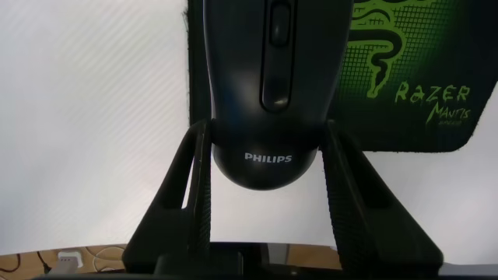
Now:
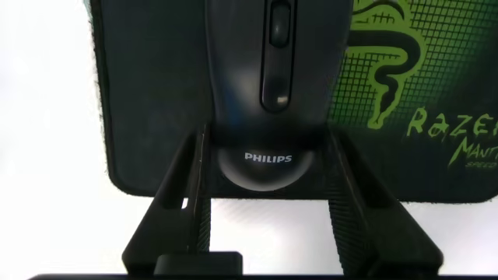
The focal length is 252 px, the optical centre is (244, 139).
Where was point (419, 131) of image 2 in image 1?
[404, 98]
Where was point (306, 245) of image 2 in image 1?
[323, 186]
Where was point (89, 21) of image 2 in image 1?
[187, 31]
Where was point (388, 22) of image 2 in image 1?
[379, 23]
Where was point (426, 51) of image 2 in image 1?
[406, 42]
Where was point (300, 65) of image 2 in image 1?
on the gripper
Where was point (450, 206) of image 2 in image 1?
[429, 155]
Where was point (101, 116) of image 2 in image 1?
[188, 94]
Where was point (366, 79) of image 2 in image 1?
[365, 63]
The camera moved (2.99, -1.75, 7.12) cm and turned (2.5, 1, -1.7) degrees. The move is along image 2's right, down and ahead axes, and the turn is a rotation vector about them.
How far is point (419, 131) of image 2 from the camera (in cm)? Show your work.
Match in image 1: (404, 98)
Lens distortion: small
Without the rotation = (404, 98) rotated by (-2.5, -1, 1.7) degrees = (398, 114)
Parallax in x = 398 − 419 = -21 px
Pixels from centre = 398 − 244 = 154 px
Depth = (focal length × move right − pixels from centre × move ahead) / parallax = (252 × 2.99 − 154 × 7.12) / (-21) = (753.48 − 1096.48) / (-21) = -343 / (-21) = 16.3 cm
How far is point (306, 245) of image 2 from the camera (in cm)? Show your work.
Match in image 1: (323, 186)
Lens distortion: small
Without the rotation = (323, 186) rotated by (-2.5, -1, 1.7) degrees = (317, 199)
Parallax in y = 199 − 245 = -46 px
Pixels from centre = 199 − 139 = 60 px
Depth = (focal length × move down − pixels from centre × move ahead) / parallax = (252 × (-1.75) − 60 × 7.12) / (-46) = (-441 − 427.2) / (-46) = -868.2 / (-46) = 18.9 cm
